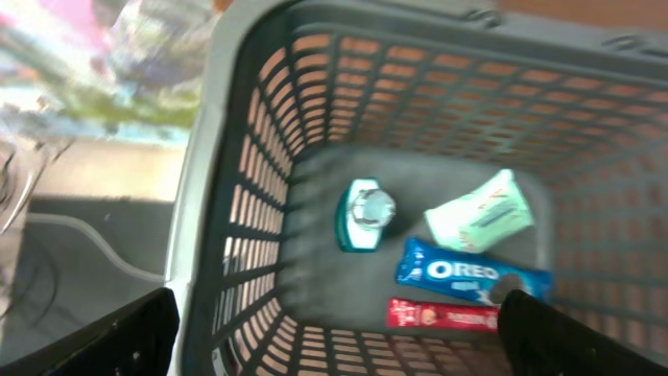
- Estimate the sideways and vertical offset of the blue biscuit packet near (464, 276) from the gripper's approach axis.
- right 15.8 cm, then down 20.7 cm
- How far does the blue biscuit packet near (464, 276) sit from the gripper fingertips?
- 36.4 cm
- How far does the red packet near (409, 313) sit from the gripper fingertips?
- 35.6 cm
